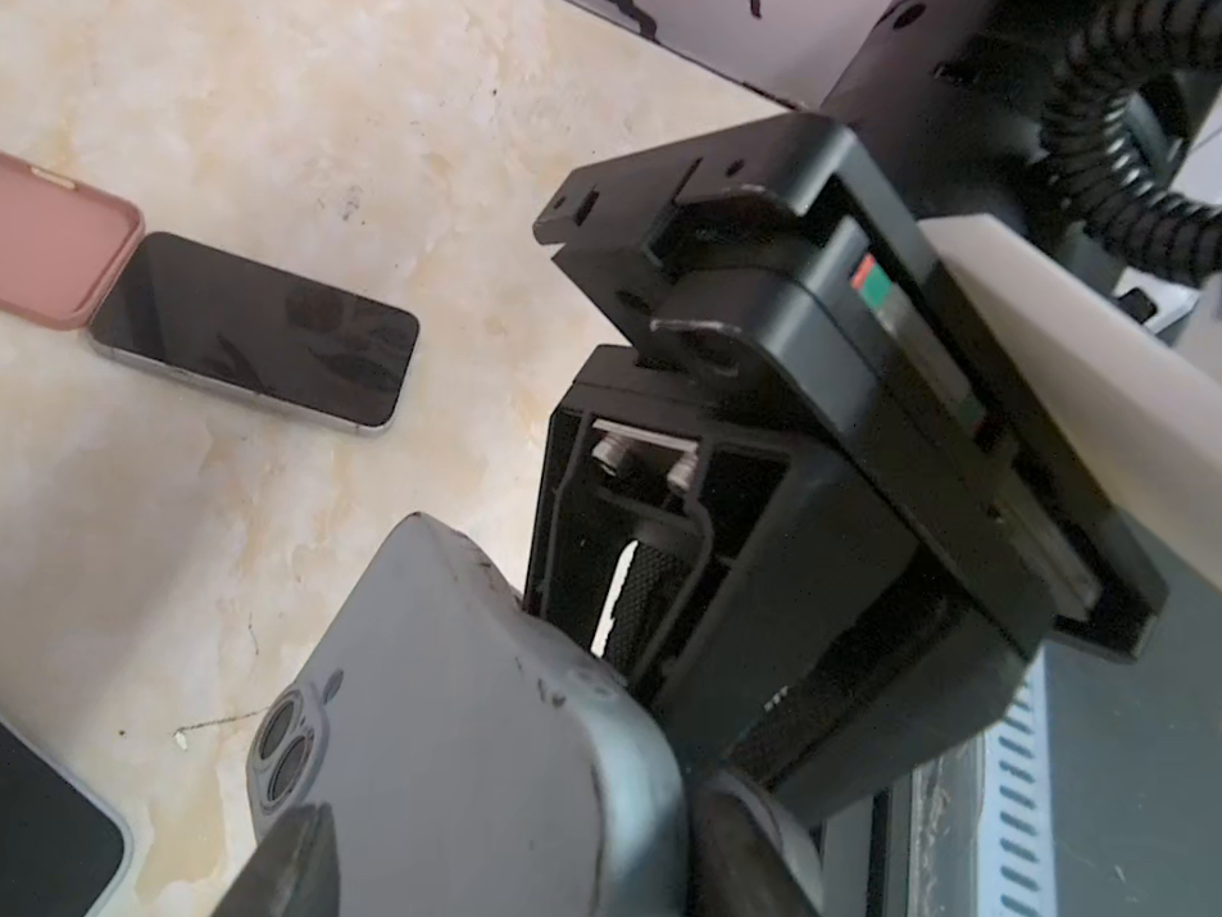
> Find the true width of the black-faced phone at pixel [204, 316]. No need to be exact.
approx. 0.07 m
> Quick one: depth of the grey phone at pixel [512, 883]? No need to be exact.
approx. 0.09 m
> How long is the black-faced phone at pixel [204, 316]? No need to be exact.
approx. 0.14 m
